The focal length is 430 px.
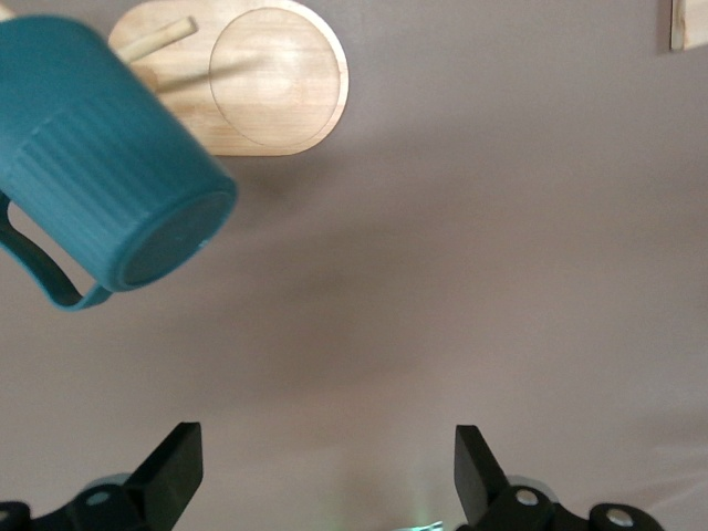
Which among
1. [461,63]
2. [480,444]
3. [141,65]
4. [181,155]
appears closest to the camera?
[480,444]

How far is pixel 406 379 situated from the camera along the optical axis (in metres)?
0.554

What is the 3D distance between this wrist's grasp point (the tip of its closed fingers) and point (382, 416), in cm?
43.2

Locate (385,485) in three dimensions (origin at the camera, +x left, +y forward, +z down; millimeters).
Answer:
(-41, 623, 314)

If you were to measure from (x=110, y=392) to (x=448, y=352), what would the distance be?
0.420m

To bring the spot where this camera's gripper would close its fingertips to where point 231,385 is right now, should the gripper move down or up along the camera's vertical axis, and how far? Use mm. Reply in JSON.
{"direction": "down", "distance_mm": 81}

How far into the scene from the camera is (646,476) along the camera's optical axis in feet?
2.188

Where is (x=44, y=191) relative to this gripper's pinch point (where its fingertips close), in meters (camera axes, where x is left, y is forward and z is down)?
(0.113, 0.004, -0.093)

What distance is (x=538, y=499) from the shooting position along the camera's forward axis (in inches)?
4.02

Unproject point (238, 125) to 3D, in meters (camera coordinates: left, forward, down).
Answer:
(0.114, 0.411, -0.139)

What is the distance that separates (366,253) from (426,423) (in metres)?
0.263

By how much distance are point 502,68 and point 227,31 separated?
263 mm

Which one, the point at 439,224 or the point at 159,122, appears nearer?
the point at 159,122

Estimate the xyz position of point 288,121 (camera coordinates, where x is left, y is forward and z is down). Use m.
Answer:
(0.067, 0.412, -0.144)

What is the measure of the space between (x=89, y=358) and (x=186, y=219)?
0.414 metres

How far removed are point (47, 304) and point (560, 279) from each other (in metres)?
0.592

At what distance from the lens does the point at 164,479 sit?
12.0cm

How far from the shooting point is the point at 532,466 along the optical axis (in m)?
0.636

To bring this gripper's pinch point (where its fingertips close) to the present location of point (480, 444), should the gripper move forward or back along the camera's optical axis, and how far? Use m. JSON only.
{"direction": "back", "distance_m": 0.031}

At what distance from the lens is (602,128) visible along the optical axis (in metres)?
0.452

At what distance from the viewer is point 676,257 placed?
52.0cm

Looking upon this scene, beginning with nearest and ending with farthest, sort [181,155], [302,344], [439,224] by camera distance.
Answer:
[181,155] → [439,224] → [302,344]

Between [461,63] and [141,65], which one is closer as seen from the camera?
[141,65]

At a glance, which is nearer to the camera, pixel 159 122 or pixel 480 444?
pixel 480 444

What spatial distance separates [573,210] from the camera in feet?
1.589

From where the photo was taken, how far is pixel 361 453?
0.594m

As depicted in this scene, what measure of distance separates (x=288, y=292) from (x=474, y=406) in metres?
0.300
